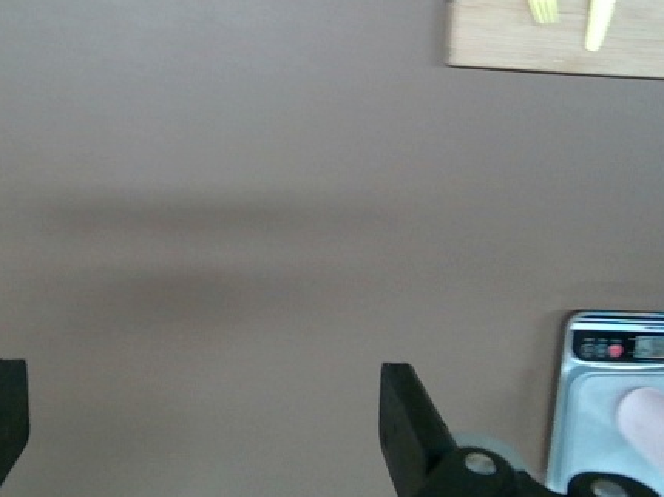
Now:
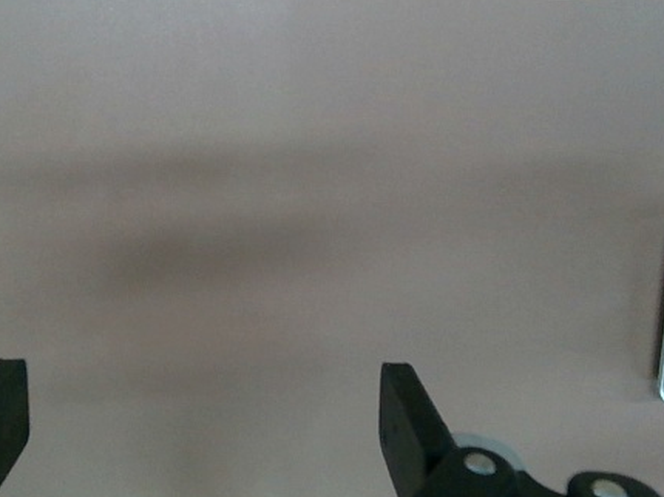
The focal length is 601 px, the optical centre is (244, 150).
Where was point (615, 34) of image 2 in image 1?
[509, 109]
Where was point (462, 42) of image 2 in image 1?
[352, 104]
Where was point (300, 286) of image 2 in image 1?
[170, 344]
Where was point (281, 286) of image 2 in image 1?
[150, 343]
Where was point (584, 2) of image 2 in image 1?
[478, 74]
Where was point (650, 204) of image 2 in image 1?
[543, 286]
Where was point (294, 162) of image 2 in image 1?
[170, 213]
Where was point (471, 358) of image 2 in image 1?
[350, 437]
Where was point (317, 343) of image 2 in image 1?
[185, 407]
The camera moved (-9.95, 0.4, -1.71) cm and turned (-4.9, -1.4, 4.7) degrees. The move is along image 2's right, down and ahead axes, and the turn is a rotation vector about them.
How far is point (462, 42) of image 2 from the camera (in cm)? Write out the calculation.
In image 1: (352, 104)
Lens distortion: small
Without the rotation = (352, 104) rotated by (4.9, 1.4, -4.7) degrees = (362, 42)
Parallax in x = 362 - 462 = -100 px
Pixels from centre = 362 - 244 = 118 px
Depth = (focal length · move right - pixels from centre · move ahead) / parallax = (601 · (-9.95) - 118 · (-1.71)) / (-100) = (-5979.95 - (-201.78)) / (-100) = -5778.17 / (-100) = 57.8 cm
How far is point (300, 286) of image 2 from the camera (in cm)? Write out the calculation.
In image 1: (170, 344)
Lens distortion: small
Without the rotation = (170, 344) rotated by (4.9, 1.4, -4.7) degrees = (200, 293)
Parallax in x = 200 - 300 = -100 px
Pixels from centre = 200 - 244 = -44 px
Depth = (focal length · move right - pixels from centre · move ahead) / parallax = (601 · (-9.95) - (-44) · (-1.71)) / (-100) = (-5979.95 - 75.24) / (-100) = -6055.19 / (-100) = 60.6 cm
